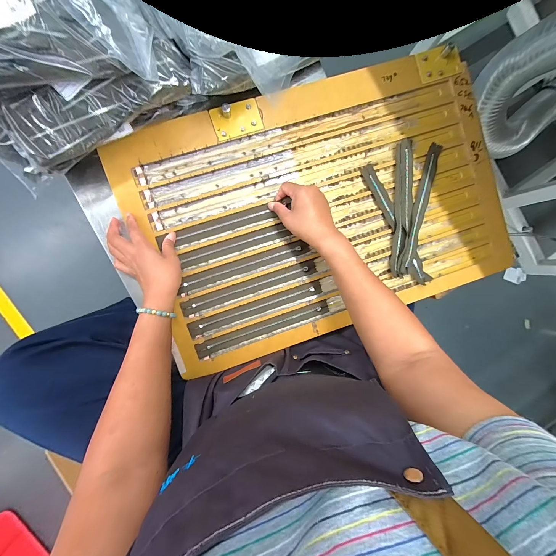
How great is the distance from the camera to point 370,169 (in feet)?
1.489

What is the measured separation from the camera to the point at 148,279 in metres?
0.365

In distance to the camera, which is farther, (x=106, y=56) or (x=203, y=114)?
(x=203, y=114)

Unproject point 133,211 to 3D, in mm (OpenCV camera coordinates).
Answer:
(-250, -115, 409)

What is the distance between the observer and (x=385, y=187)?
459 millimetres

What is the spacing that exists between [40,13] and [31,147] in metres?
0.151

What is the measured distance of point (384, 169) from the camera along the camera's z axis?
18.14 inches

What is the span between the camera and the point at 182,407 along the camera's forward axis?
37.8 centimetres

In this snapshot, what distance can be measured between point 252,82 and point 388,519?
0.554 metres

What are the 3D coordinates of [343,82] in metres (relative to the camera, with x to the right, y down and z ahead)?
(0.121, -0.361, 0.436)

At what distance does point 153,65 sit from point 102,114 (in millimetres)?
101

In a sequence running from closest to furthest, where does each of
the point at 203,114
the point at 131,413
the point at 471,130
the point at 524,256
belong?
the point at 131,413 → the point at 203,114 → the point at 471,130 → the point at 524,256

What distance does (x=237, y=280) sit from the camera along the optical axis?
1.443 feet

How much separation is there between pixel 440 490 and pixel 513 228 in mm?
1310

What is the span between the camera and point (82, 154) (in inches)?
14.34

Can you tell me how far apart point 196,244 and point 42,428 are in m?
0.339

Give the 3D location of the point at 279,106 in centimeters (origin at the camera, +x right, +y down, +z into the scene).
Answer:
(0.3, -31.2, 42.9)

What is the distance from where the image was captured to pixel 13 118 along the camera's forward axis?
31.0cm

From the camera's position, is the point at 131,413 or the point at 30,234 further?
the point at 30,234

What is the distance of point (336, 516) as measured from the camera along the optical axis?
0.151 meters

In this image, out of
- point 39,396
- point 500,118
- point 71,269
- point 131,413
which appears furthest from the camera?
point 71,269

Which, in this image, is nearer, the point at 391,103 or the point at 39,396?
the point at 39,396

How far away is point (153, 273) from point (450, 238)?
0.559 metres
